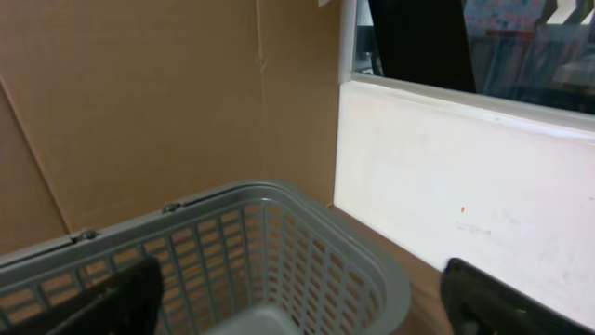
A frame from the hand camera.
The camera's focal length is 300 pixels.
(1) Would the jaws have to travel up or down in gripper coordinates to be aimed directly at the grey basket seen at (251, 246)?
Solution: down
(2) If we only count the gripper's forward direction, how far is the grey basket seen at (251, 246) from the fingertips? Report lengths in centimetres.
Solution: 31.4cm
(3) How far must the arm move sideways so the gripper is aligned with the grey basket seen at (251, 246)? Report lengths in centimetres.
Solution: 7.8cm left
